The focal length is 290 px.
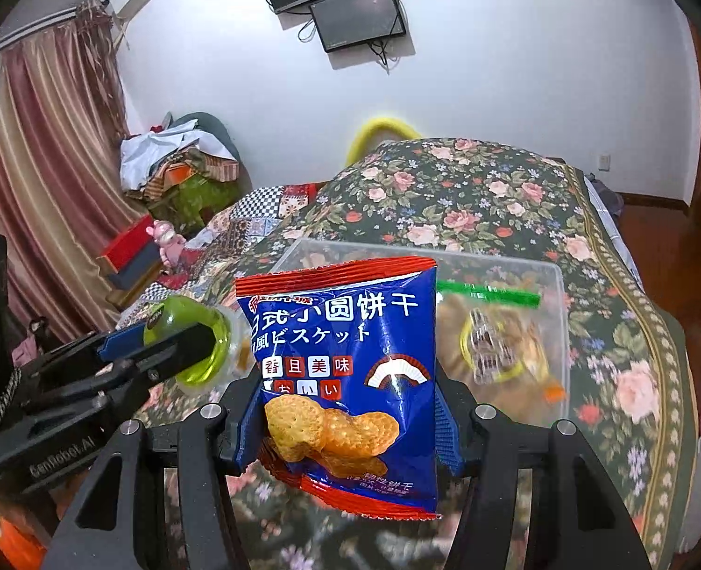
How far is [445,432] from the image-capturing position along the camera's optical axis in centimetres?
7.5

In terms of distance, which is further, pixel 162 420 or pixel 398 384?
pixel 162 420

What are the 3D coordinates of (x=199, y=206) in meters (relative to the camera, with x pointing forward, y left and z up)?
(1.394, 0.830, 0.434)

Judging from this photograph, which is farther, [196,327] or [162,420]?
[162,420]

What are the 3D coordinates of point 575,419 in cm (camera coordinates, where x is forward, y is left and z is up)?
(15.0, -16.9, -10.0)

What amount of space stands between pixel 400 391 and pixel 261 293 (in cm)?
6.9

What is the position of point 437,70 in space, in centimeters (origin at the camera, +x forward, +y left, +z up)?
(102.9, -41.1, 99.6)

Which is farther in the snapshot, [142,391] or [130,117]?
[130,117]

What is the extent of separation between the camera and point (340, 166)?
151.6cm

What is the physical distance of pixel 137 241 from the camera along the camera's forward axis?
91.1 cm

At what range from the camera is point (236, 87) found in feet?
4.129

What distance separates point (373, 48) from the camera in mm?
1011

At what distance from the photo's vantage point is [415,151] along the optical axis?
0.597 metres

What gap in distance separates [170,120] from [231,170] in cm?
68.9

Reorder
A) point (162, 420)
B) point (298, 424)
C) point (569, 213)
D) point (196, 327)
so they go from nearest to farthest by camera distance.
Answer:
1. point (298, 424)
2. point (196, 327)
3. point (162, 420)
4. point (569, 213)

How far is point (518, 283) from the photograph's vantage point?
0.671 feet

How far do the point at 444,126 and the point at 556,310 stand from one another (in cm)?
137.2

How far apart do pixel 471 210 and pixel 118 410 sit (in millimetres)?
520

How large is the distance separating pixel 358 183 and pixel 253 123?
1262 millimetres

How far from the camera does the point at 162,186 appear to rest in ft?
4.055

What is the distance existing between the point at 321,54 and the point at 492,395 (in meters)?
1.538

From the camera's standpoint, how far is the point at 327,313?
0.335 feet

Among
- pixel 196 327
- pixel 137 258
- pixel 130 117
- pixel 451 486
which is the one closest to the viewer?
pixel 196 327
